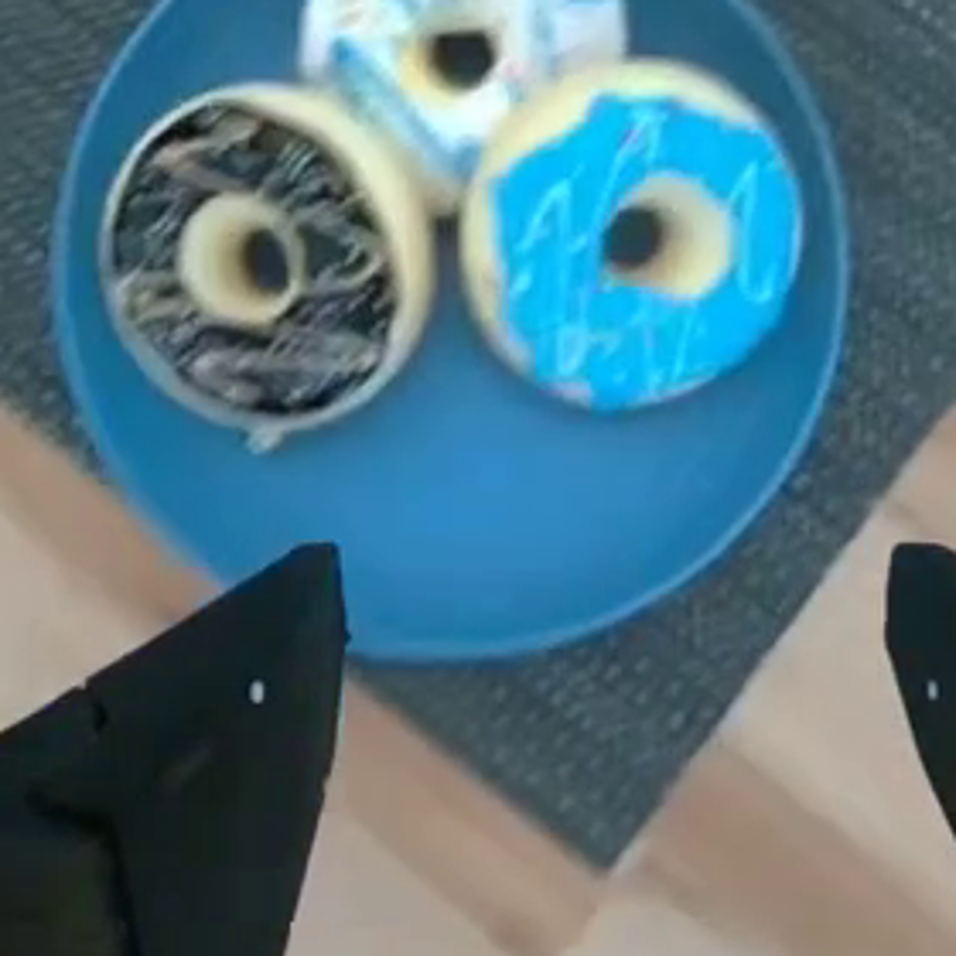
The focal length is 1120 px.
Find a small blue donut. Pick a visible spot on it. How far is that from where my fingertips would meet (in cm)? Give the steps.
Where the fingertips would meet: pixel (620, 586), depth ≈ 10.9 cm
Small blue donut: pixel (612, 336), depth ≈ 26.4 cm
Forward = object depth - fingertip depth = 26.4 - 10.9 = 15.5 cm
Right of the fingertips ≈ 1.3 cm
Down from the fingertips ≈ -3.3 cm
Total distance = √(forward² + right² + down²) = √(15.5² + 1.3² + (-3.3)²) = 15.9 cm
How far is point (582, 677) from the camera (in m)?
0.300
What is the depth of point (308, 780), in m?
0.094
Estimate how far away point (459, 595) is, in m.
0.282
